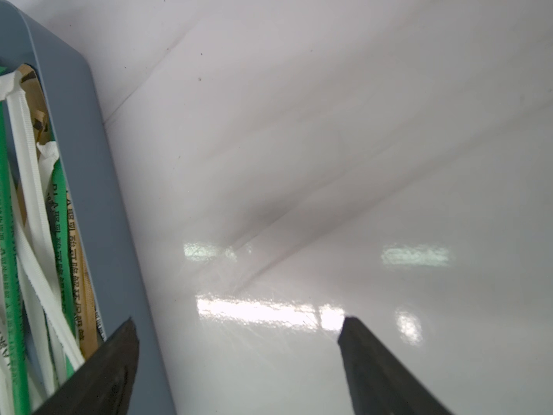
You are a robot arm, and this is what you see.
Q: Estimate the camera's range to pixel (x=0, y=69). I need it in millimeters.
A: 124
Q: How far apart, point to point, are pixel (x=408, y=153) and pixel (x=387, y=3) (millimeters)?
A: 64
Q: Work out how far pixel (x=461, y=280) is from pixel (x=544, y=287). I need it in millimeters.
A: 28
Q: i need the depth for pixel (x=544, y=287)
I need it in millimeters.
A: 127
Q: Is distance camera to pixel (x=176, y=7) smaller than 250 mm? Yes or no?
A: Yes
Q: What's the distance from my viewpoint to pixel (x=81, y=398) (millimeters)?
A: 60
